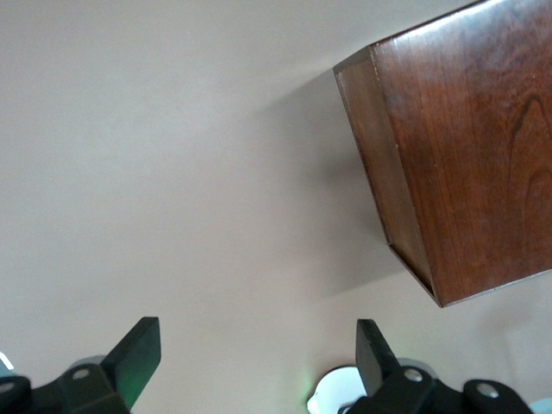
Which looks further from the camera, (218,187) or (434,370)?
(434,370)

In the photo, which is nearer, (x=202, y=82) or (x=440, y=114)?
(x=440, y=114)

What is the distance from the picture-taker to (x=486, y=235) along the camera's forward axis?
0.422 metres

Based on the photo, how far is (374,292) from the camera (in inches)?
26.96

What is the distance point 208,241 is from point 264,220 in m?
0.116

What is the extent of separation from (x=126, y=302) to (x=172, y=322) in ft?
0.331

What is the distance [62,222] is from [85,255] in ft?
0.247

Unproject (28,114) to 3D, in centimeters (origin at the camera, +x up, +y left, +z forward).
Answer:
(16.6, 43.0, 57.0)

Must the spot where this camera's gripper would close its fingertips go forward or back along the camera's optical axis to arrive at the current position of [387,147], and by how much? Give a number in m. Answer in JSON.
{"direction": "forward", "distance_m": 0.263}

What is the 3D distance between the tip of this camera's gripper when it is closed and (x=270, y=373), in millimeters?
646

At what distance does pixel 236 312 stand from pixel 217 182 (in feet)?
0.904

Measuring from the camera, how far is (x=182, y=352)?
0.717 m

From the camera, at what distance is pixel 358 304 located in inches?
27.23

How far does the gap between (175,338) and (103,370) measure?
0.652m

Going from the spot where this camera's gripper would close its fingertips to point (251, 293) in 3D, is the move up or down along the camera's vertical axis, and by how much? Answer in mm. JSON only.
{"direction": "down", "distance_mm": 106}

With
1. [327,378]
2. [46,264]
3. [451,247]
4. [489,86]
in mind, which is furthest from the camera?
[327,378]

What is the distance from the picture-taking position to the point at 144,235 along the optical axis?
0.638 meters

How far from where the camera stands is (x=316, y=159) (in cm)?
60.2

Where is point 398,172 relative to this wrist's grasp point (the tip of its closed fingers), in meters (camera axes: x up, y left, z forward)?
(0.110, -0.160, 0.251)

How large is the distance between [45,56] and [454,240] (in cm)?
68.4

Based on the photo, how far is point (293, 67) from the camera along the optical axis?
0.557m

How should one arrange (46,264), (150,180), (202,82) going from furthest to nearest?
(46,264), (150,180), (202,82)

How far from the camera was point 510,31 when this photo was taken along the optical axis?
0.354 meters

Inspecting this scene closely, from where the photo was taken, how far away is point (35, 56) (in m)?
0.544

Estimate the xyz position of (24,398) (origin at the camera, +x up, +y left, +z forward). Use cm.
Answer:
(-5.4, 7.4, 9.7)

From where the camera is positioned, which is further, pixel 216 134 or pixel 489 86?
pixel 216 134

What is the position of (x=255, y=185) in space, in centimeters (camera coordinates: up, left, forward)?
(4.6, 4.2, 61.5)
